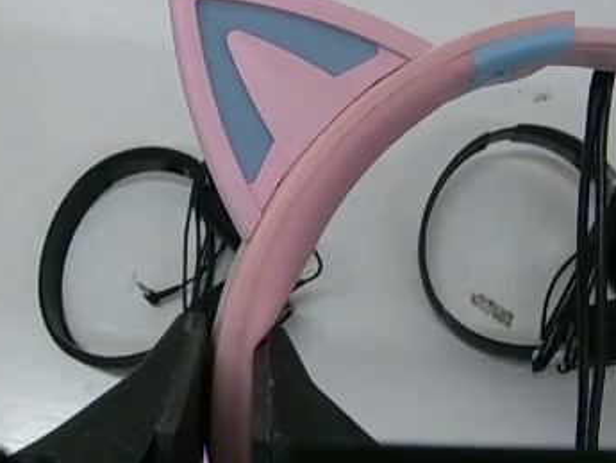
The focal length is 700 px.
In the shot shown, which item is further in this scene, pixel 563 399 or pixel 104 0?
pixel 104 0

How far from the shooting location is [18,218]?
0.480m

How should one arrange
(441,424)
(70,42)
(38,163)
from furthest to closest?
1. (70,42)
2. (38,163)
3. (441,424)

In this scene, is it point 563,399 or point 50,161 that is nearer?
point 563,399

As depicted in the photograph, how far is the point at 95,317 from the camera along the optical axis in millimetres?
454

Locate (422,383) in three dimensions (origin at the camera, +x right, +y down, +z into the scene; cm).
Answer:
(7.1, 9.6, 44.5)

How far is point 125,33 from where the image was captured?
1.766ft

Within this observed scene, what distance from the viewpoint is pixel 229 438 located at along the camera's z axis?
0.403 feet

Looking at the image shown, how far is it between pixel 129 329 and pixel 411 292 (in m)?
0.187

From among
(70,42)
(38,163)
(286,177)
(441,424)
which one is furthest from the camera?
(70,42)

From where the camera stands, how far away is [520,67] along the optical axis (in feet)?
0.477

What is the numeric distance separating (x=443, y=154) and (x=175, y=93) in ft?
0.655

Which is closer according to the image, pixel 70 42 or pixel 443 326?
pixel 443 326

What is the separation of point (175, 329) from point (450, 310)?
1.152 ft

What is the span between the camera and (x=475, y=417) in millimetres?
438

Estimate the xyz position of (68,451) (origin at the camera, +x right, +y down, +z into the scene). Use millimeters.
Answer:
(-27, 25, 76)

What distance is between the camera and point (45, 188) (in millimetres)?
489

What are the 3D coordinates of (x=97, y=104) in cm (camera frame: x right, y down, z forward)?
(-15.7, -9.4, 51.5)

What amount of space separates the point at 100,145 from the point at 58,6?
13.3 cm

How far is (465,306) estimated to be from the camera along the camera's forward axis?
464 mm

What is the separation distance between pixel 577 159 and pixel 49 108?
371 mm

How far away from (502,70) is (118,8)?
467mm

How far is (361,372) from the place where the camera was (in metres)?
0.447
